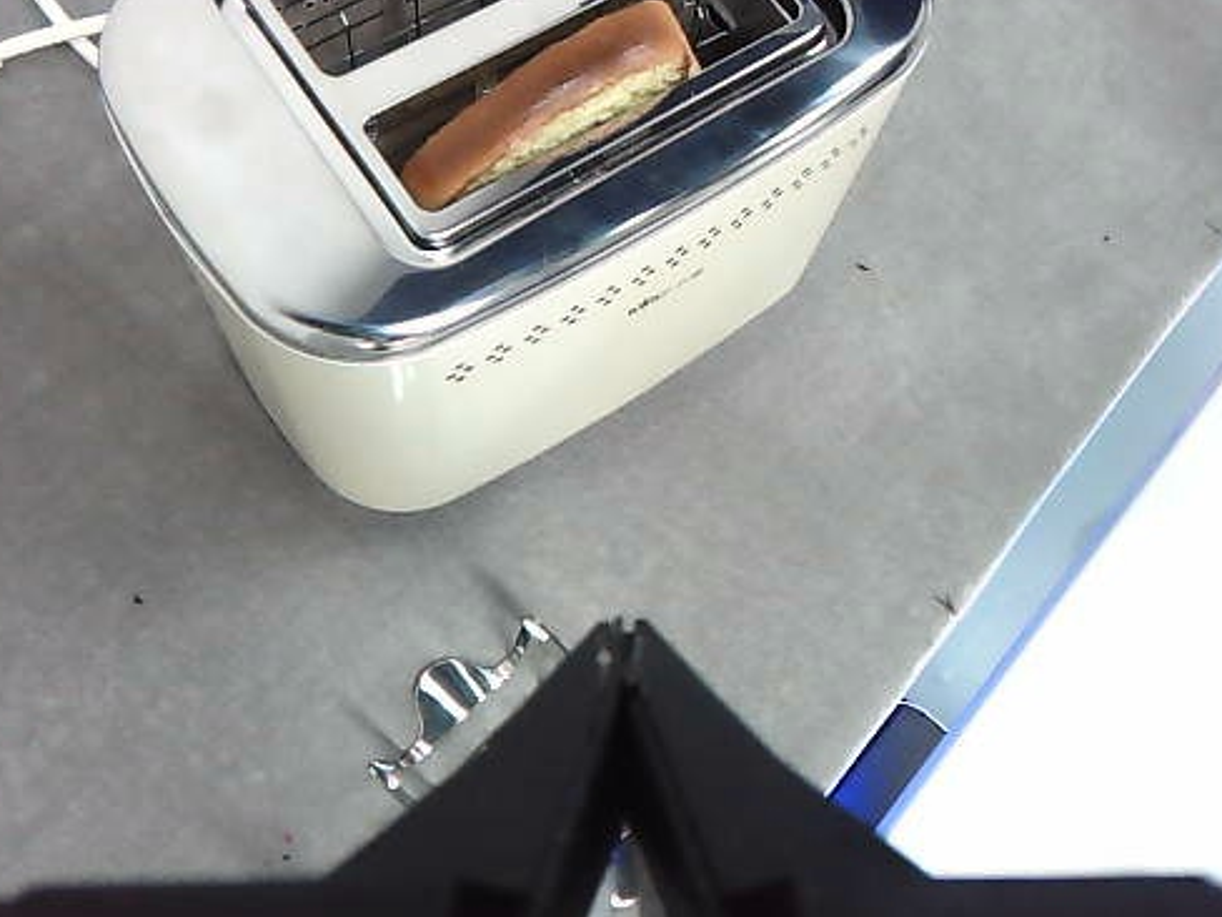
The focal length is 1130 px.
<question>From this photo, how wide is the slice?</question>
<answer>About 2.7 cm.</answer>
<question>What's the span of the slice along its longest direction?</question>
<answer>About 9.2 cm.</answer>
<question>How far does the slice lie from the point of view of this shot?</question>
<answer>About 31.2 cm.</answer>
